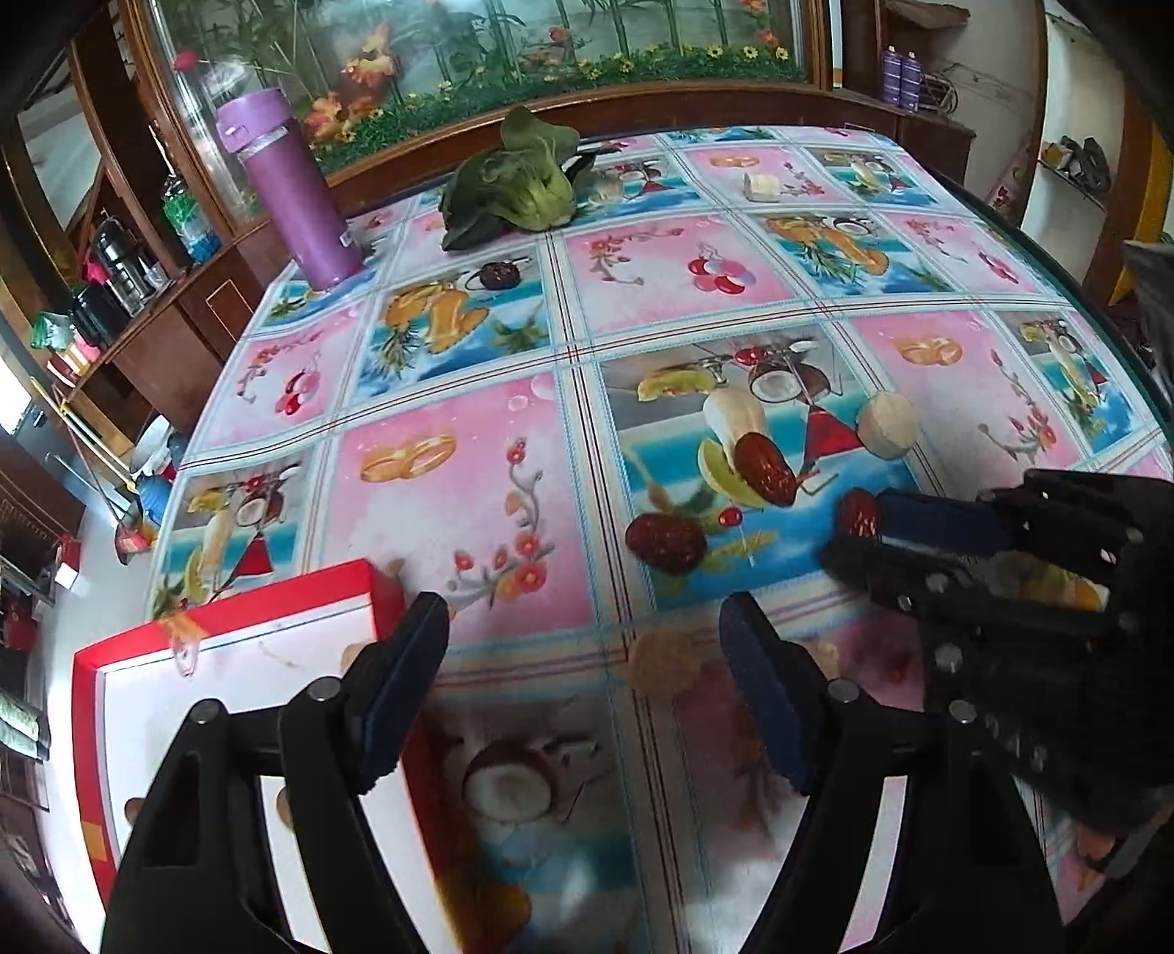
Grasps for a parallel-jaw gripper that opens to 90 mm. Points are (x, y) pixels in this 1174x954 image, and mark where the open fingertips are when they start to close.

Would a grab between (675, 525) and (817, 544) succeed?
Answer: No

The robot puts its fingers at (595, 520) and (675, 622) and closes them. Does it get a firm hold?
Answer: No

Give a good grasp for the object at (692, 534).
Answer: [[660, 599], [673, 501]]

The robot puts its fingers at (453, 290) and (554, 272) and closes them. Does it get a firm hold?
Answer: Yes

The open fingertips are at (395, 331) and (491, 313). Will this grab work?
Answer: No

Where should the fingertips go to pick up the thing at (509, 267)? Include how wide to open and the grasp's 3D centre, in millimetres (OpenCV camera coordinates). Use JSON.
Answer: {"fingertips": [[455, 289], [553, 274]], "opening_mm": 70, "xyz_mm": [-53, -134, 276]}

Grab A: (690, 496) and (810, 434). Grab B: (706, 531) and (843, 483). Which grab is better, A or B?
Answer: A

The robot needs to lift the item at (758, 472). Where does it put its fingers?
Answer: [[721, 492], [801, 460]]

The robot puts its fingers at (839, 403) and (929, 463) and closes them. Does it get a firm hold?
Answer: Yes

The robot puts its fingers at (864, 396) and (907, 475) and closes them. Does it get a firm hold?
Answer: Yes

